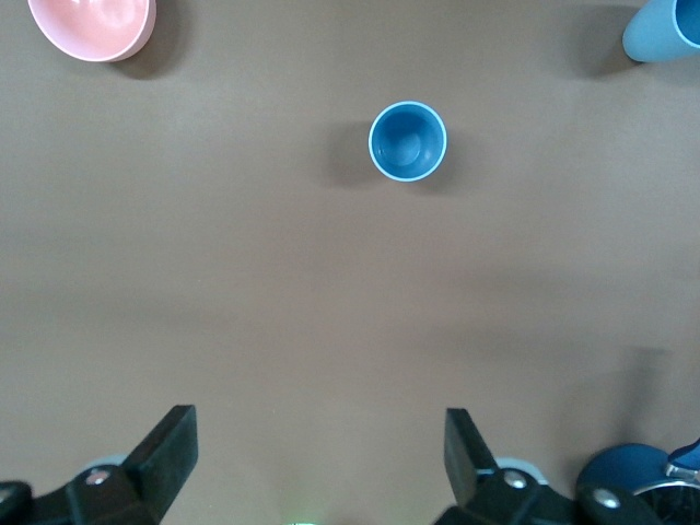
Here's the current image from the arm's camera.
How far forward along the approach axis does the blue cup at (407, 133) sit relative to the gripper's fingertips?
38.3 cm.
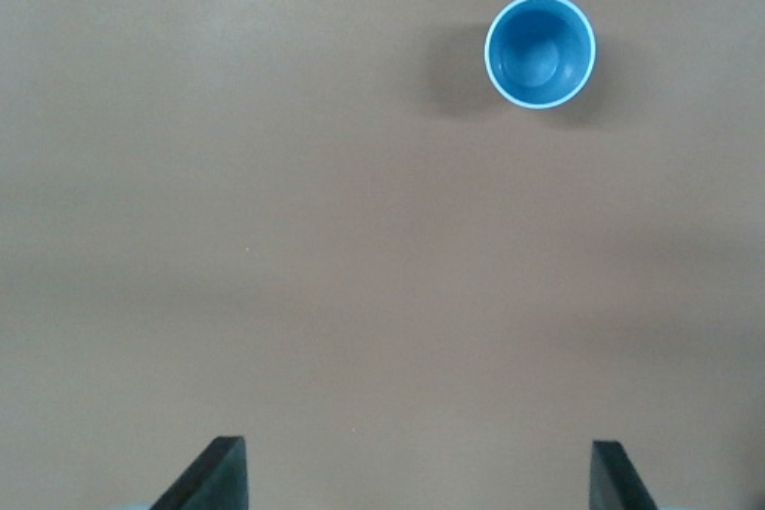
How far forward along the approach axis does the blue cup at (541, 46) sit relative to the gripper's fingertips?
37.3 cm.
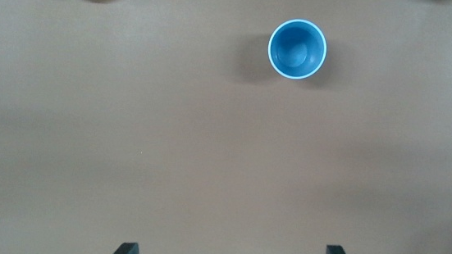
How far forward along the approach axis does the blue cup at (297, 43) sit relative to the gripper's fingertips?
38.5 cm.
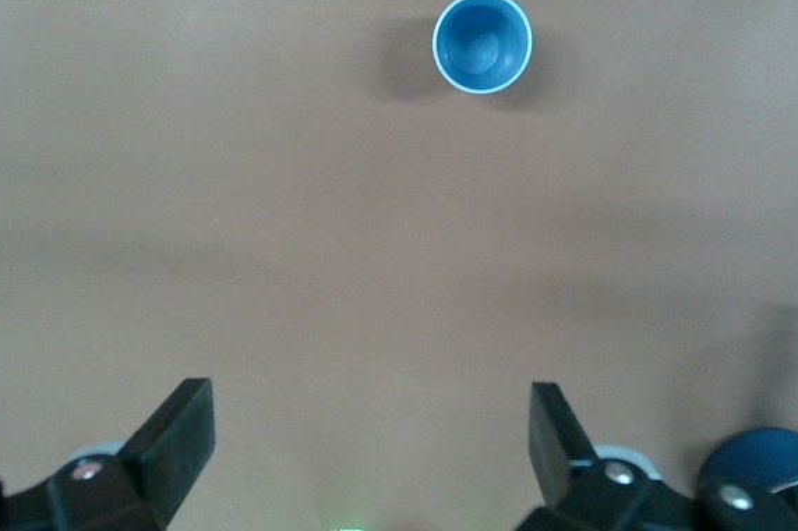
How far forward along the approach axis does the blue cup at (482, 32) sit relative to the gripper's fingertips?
38.3 cm.
